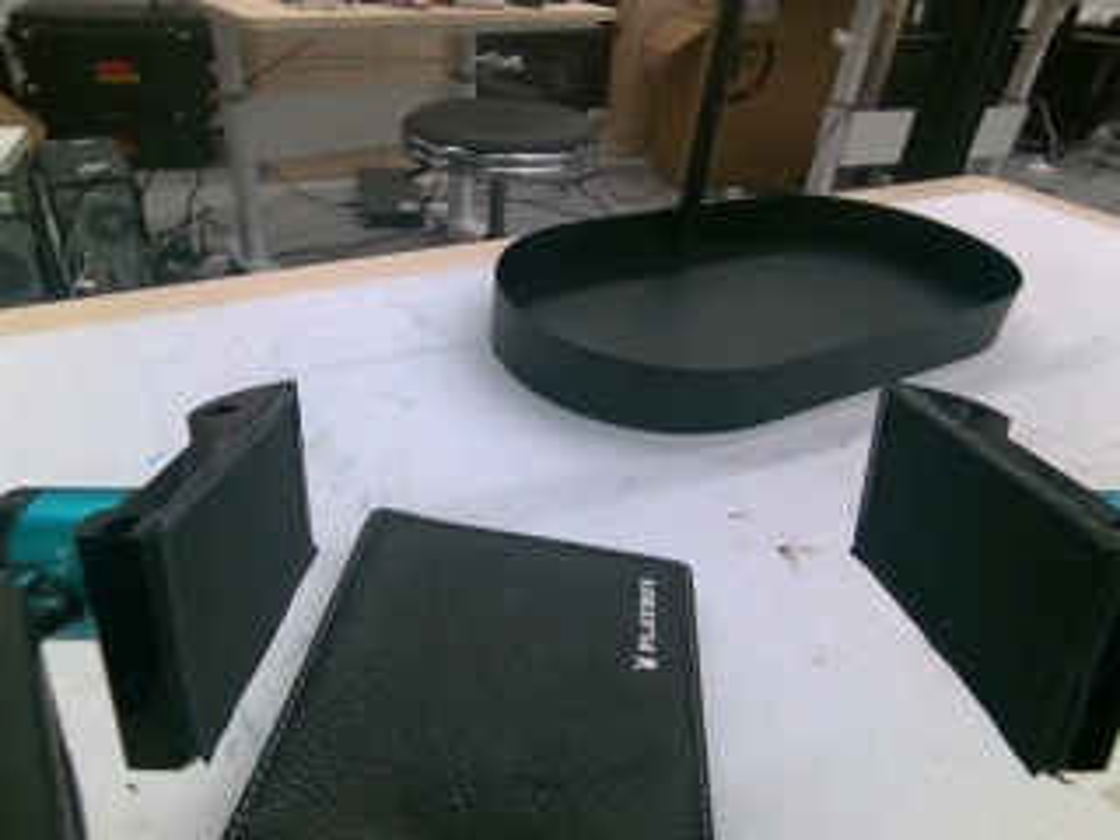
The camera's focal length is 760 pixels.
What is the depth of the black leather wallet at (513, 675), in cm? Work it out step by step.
True size ≈ 9.8 cm
Edges: (299, 675), (698, 675)
Size in pixels = 698 - 299 = 399 px
Distance = focal length × true size / size in pixels = 760 × 9.8 / 399 = 18.7 cm
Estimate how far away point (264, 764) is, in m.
0.162
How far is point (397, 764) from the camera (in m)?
0.164
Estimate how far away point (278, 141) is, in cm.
173.7
